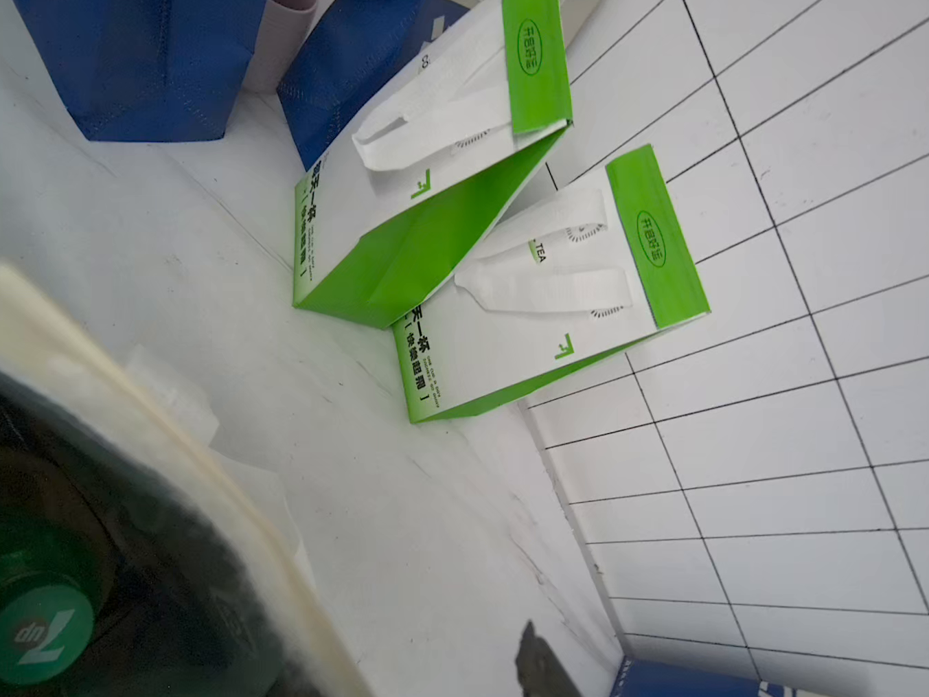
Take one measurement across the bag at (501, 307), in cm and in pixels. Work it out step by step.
True span ≈ 26.0 cm
Edges: (398, 355), (679, 227)
Span in pixels = √((679 − 398)² + (355 − 227)²) = 309 px
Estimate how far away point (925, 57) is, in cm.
31.7
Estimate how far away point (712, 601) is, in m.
0.531
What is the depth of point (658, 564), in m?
0.564
